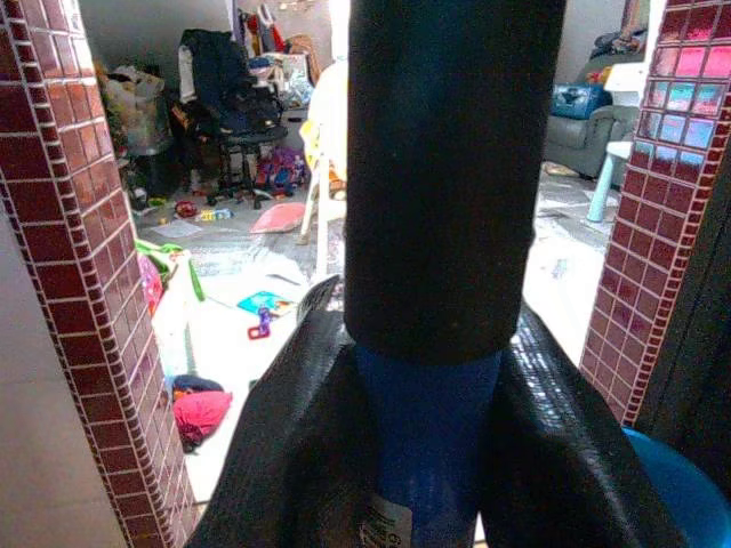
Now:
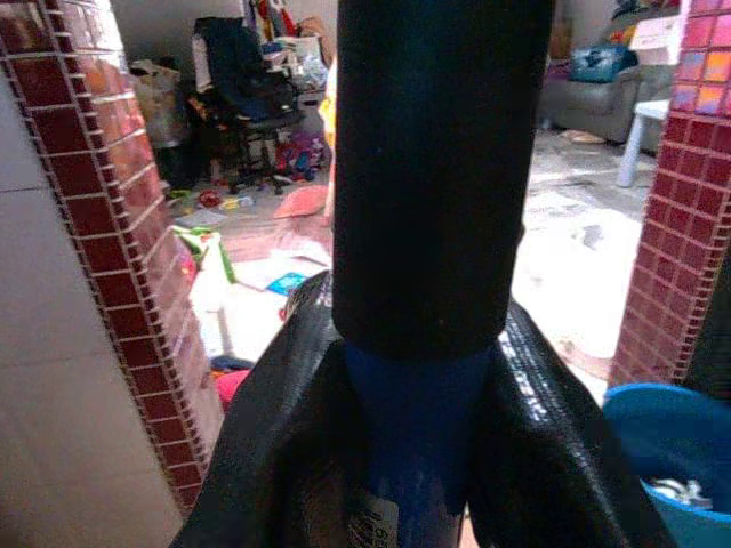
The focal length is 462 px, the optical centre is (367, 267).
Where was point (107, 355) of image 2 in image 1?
[58, 382]
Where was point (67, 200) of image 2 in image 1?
[25, 226]
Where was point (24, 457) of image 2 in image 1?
out of view
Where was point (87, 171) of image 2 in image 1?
[47, 199]
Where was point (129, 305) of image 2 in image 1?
[84, 333]
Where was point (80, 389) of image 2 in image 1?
[27, 415]
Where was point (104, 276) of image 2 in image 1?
[59, 303]
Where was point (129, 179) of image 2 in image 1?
[92, 207]
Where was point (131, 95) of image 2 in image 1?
[102, 119]
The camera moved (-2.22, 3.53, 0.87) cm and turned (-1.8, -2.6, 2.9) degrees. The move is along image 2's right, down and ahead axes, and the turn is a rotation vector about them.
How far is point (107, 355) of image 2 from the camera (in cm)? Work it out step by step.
Match in image 1: (58, 382)
Lens distortion: small
Without the rotation = (58, 382) rotated by (1.8, 2.6, -2.9) degrees = (95, 378)
Shift in y = 378 − 355 = 23 px
Pixels from centre = 378 − 267 = 111 px
Depth = (focal length × move down − pixels from centre × move ahead) ÷ shift = (462 × 3.53 − 111 × 0.87) ÷ 23 = (1630.86 − 96.57) ÷ 23 = 1534.29 ÷ 23 = 66.7 cm
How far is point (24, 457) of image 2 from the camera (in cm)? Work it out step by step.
Match in image 1: out of view, so can't triangulate
Depth by eye ≈ 73.9 cm
